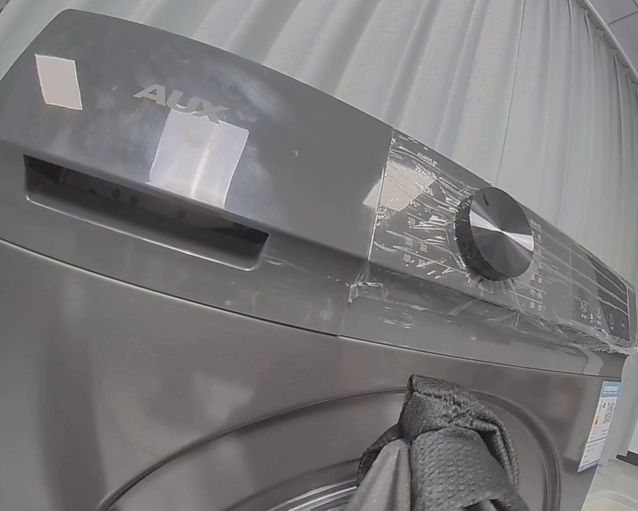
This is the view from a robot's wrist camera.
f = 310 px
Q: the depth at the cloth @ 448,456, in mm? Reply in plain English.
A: From the lens, the cloth @ 448,456 is about 64 mm away.
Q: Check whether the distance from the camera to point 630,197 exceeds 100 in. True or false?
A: false
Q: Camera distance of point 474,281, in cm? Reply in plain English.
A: From the lens, point 474,281 is about 17.4 cm away.
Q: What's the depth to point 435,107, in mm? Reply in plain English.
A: In camera coordinates, point 435,107 has a depth of 831 mm.
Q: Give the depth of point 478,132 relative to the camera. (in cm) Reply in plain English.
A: The distance from the camera to point 478,132 is 86.8 cm.
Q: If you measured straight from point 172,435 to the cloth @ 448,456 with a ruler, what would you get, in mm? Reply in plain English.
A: The distance from point 172,435 to the cloth @ 448,456 is 138 mm.
